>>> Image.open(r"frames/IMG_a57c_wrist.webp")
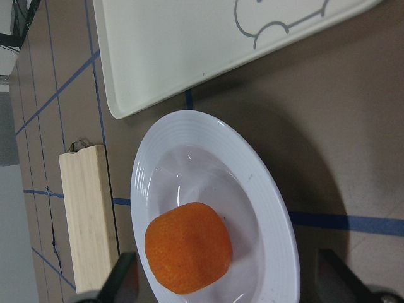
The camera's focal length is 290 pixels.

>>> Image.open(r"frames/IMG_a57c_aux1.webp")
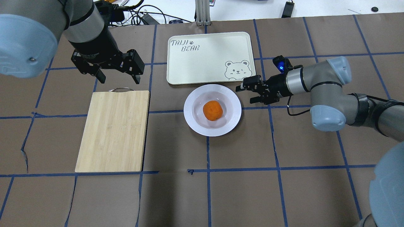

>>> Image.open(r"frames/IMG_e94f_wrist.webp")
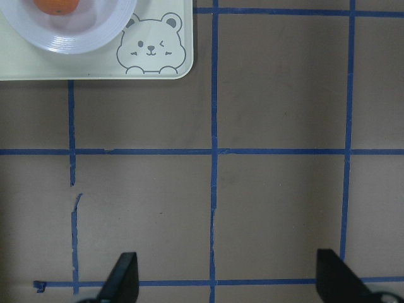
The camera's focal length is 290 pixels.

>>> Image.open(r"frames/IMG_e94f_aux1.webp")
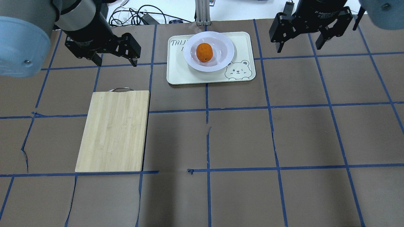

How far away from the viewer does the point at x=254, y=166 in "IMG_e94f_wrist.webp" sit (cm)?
52.0

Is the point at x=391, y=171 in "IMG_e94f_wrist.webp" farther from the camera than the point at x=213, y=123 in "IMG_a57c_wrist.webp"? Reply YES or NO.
YES

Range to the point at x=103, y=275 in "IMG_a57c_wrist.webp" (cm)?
51.0

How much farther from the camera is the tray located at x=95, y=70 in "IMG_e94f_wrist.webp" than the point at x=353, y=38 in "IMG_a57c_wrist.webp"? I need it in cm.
32.2

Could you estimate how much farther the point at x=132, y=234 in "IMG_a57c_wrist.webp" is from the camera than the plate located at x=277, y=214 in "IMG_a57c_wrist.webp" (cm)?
24.9

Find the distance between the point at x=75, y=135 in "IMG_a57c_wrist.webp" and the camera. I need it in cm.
60.1

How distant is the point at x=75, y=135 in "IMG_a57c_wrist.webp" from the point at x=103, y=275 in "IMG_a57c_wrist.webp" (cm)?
27.9

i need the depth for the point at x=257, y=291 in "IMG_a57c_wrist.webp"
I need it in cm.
22.3

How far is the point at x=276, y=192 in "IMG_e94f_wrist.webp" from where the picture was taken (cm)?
52.5

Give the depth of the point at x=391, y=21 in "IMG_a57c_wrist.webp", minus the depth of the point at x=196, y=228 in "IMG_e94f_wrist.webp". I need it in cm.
-36.7

